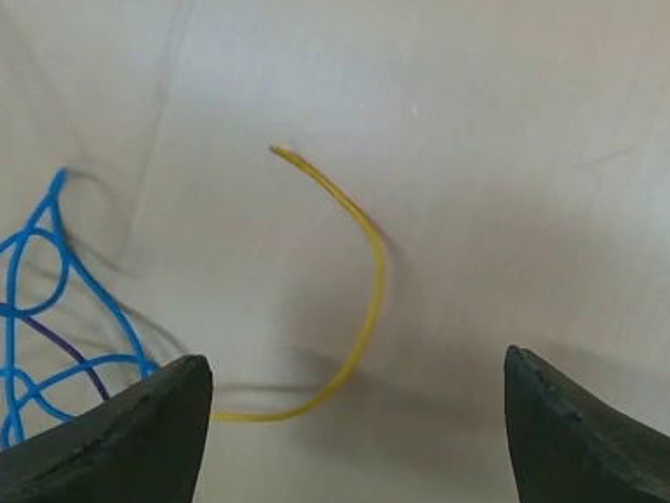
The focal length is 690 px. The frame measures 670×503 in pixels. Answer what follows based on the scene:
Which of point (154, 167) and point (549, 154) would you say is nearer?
point (549, 154)

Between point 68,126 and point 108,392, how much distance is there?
0.07 meters

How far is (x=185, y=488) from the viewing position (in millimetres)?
129

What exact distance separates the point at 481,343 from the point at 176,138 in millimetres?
90

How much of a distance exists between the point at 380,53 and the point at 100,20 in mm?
71

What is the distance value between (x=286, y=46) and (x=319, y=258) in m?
0.05

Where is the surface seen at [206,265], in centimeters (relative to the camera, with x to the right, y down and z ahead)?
(-3.2, 0.4, 17.6)

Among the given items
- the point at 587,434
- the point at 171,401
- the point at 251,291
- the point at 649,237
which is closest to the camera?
the point at 587,434

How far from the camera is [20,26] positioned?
0.592 feet

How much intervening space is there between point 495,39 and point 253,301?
8.5 cm

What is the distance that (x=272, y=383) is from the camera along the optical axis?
175 millimetres

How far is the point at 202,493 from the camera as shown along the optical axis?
0.601 feet

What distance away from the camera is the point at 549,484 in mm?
109

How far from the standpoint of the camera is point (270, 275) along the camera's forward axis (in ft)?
0.56

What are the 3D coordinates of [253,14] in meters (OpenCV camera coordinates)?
(-0.019, -0.056, 0.166)

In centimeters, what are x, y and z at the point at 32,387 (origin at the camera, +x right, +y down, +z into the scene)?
(-8.1, 3.7, 18.8)

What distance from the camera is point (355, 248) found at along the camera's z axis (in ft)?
0.54

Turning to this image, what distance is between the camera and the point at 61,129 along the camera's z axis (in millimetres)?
181

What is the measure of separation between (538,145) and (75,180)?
0.380 feet

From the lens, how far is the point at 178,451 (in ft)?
0.41

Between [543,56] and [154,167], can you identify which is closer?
[543,56]

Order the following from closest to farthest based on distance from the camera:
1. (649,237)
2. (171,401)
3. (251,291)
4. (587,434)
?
(587,434), (171,401), (649,237), (251,291)

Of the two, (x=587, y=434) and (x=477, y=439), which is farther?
(x=477, y=439)
